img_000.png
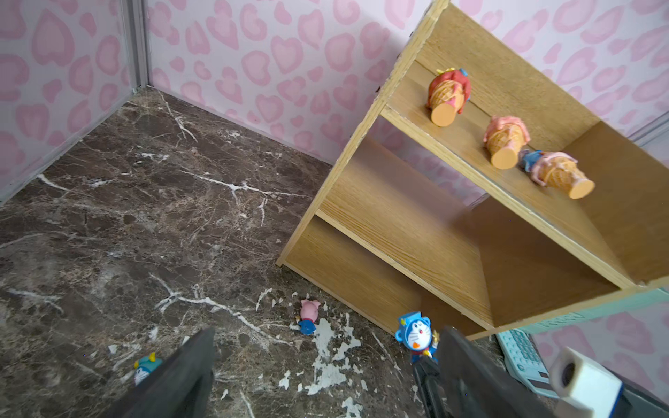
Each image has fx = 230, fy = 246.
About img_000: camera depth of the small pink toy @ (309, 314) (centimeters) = 38
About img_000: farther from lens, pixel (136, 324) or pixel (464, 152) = pixel (136, 324)
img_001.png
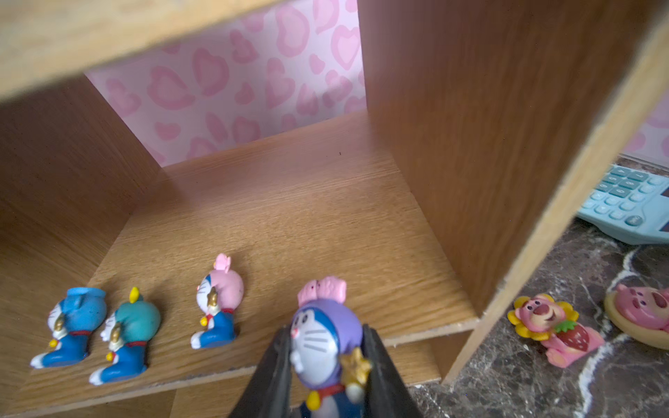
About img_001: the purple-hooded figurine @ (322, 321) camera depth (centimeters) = 8
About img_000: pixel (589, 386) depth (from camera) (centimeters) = 16
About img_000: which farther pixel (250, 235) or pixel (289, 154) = pixel (289, 154)
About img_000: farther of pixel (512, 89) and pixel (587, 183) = pixel (512, 89)
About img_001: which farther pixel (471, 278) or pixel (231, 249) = pixel (231, 249)
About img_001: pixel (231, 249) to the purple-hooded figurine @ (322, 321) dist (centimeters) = 14
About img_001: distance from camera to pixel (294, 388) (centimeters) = 26
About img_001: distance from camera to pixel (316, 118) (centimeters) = 53
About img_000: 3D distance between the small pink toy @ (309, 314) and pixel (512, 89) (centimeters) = 47
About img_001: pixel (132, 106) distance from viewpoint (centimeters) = 37
